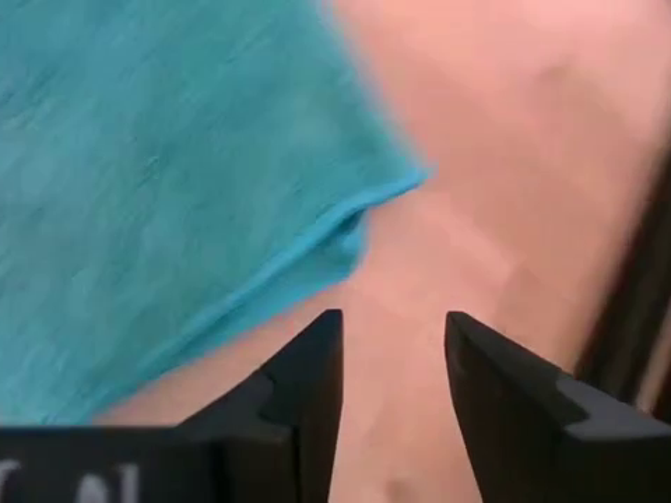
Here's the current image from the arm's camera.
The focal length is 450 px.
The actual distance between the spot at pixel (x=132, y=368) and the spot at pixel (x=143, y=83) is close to ninety-four millimetres.
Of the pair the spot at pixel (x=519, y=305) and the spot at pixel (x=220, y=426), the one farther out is the spot at pixel (x=519, y=305).
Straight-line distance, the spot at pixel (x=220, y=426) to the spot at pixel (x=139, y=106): one hundred thirty-two millimetres.
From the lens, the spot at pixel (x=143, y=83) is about one hundred fifty-five millimetres away.
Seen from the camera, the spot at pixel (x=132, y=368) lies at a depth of one hundred forty-nine millimetres.
